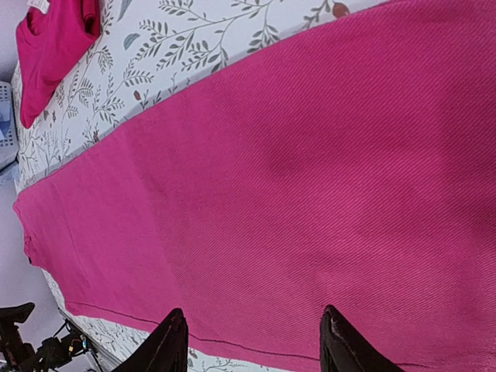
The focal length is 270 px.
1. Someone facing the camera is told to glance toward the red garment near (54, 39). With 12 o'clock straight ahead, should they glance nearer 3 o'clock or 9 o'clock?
3 o'clock
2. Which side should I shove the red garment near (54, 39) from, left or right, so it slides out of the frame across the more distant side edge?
left
